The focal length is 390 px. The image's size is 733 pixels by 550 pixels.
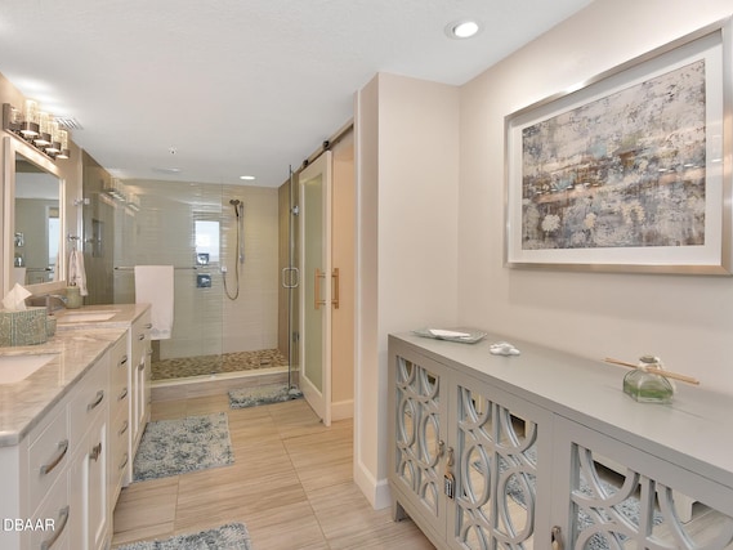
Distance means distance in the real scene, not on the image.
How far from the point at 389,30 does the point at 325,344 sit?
2.25 meters

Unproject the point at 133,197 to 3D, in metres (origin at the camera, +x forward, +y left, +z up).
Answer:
(4.04, 2.42, 0.80)

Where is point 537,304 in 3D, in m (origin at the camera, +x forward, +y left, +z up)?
(1.74, -0.76, -0.13)

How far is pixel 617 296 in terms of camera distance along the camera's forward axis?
141cm

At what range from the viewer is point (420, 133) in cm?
212

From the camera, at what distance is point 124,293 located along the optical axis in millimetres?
3932

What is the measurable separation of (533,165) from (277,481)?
223 centimetres

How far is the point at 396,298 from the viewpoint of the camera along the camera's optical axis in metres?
2.08

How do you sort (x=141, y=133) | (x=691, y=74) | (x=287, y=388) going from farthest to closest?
(x=287, y=388)
(x=141, y=133)
(x=691, y=74)

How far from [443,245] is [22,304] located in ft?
6.82

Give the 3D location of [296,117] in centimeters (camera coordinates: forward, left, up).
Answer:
(267, 47, 107)

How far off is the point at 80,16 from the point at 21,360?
1.39 metres

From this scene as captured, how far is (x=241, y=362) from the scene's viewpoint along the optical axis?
4648mm

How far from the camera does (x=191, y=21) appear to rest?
1568mm

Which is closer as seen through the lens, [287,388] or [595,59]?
[595,59]

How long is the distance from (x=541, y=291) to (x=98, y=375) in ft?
6.24

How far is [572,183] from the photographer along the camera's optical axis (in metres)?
1.57

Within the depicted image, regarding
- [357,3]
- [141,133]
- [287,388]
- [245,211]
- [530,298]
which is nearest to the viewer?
[357,3]

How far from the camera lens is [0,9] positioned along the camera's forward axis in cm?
149

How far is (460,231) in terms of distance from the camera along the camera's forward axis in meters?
2.21

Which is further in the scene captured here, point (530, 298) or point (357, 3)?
point (530, 298)

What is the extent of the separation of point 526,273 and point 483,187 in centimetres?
52

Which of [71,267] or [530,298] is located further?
[71,267]
